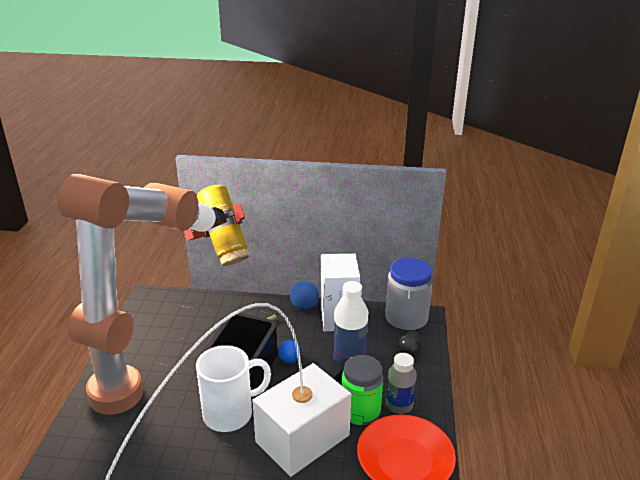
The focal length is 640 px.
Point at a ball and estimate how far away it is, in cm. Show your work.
Location: (304, 295)
Opposite edges: (304, 281), (304, 309)
Apparent span = 309 - 281 = 28 px
Actual span ≈ 5.3 cm
Distance = focal length × actual span / apparent span = 640 × 5.3 / 28 = 121.1 cm
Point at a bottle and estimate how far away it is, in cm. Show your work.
Location: (401, 384)
Opposite edges: (388, 382), (415, 384)
Apparent span = √((415 - 388)² + (384 - 382)²) = 27 px
Actual span ≈ 4.2 cm
Distance = focal length × actual span / apparent span = 640 × 4.2 / 27 = 99.6 cm
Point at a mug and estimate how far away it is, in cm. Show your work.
Location: (231, 394)
Opposite edges: (207, 424), (242, 352)
Apparent span = √((242 - 207)² + (424 - 352)²) = 80 px
Actual span ≈ 12.2 cm
Distance = focal length × actual span / apparent span = 640 × 12.2 / 80 = 97.6 cm
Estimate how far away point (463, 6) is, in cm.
400.1
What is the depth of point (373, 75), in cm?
476.8
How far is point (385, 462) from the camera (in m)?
0.945
